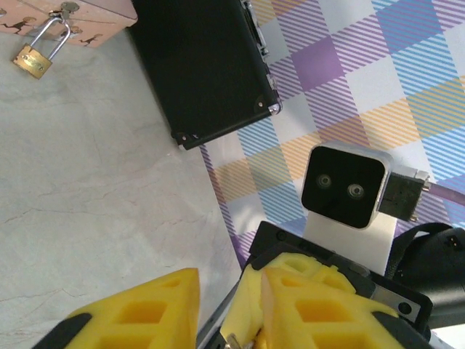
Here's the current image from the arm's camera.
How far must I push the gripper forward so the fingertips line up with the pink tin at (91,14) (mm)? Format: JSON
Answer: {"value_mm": 330}
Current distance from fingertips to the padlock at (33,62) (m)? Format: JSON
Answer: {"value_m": 0.354}
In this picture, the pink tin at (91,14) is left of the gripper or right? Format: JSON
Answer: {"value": "left"}
